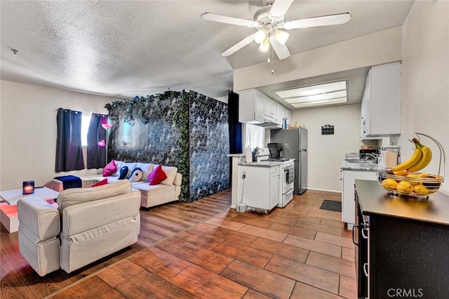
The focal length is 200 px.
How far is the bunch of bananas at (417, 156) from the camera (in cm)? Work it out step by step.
Edges: (416, 138), (393, 172)
Physical size ≈ 28.8 cm
Apparent size = sqrt((416 - 393)^2 + (172 - 138)^2) = 41 px
Depth = focal length * physical size / apparent size = 200 * 28.8 / 41 = 140.5 cm
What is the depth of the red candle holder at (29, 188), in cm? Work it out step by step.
Edges: (28, 180), (28, 194)
Physical size ≈ 23.9 cm
Apparent size = 194 - 180 = 14 px
Depth = focal length * physical size / apparent size = 200 * 23.9 / 14 = 341.4 cm
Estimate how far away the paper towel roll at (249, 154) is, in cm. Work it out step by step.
Edges: (248, 146), (248, 162)
Physical size ≈ 30.9 cm
Apparent size = 162 - 146 = 16 px
Depth = focal length * physical size / apparent size = 200 * 30.9 / 16 = 386.2 cm
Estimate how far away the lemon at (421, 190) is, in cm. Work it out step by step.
Edges: (413, 189), (428, 190)
Physical size ≈ 9.3 cm
Apparent size = sqrt((428 - 413)^2 + (190 - 189)^2) = 15 px
Depth = focal length * physical size / apparent size = 200 * 9.3 / 15 = 124.0 cm
